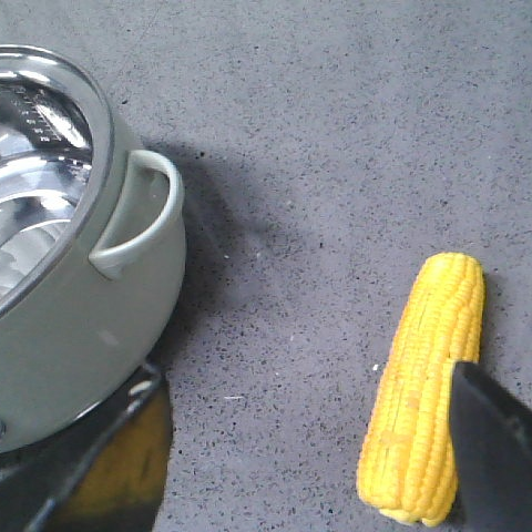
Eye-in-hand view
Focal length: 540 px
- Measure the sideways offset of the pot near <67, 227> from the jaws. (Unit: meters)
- Close to 0.118 meters to the left.
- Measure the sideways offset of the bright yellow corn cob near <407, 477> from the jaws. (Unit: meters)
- Close to 0.051 meters to the right.
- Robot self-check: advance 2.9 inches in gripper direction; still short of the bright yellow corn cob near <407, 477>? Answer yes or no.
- Yes
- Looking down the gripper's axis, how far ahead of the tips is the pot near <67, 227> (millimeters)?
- About 163 millimeters.
